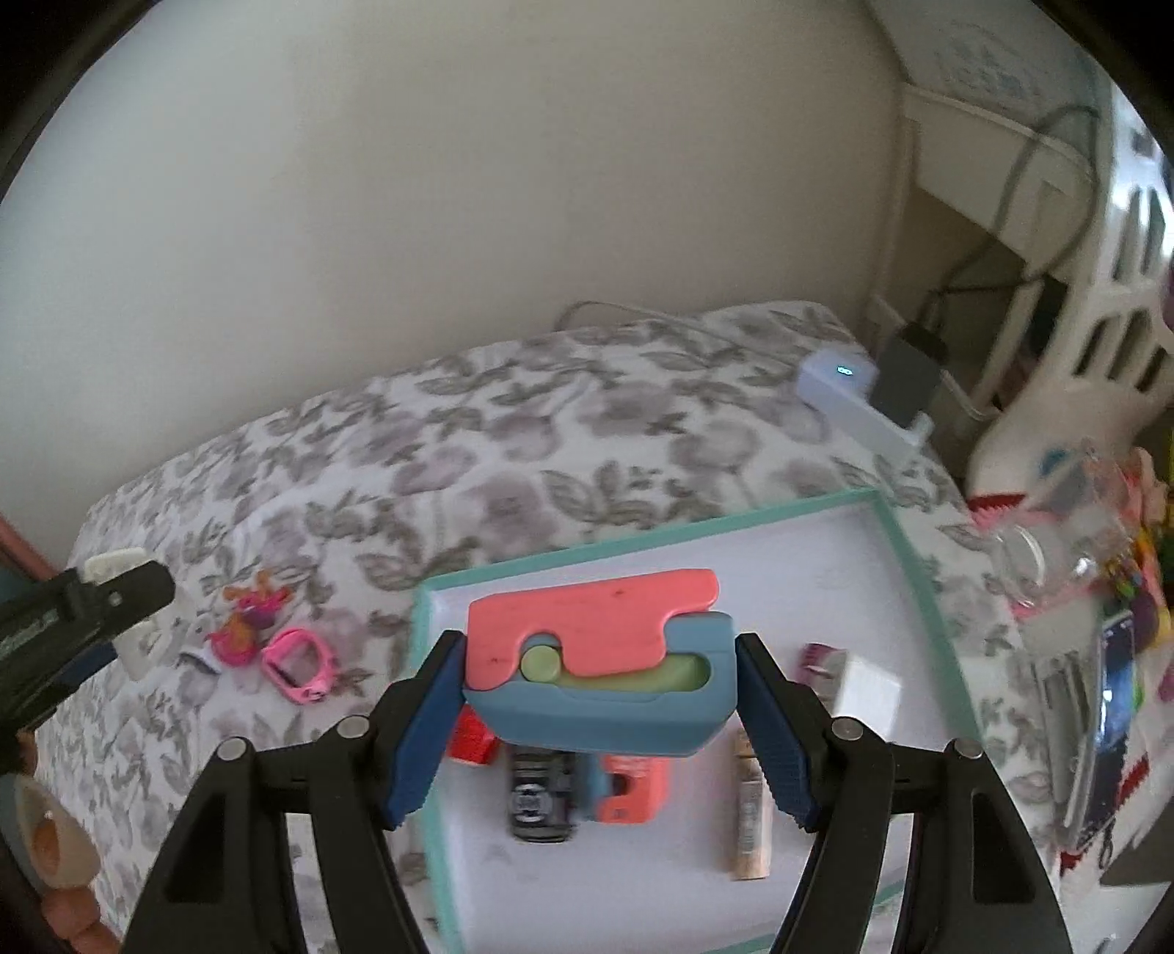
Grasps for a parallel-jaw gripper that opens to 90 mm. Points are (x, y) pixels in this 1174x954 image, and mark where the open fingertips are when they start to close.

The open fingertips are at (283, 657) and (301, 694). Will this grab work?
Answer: No

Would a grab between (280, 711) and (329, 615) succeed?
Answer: Yes

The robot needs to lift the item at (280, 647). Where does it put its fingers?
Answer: [[282, 702], [328, 624]]

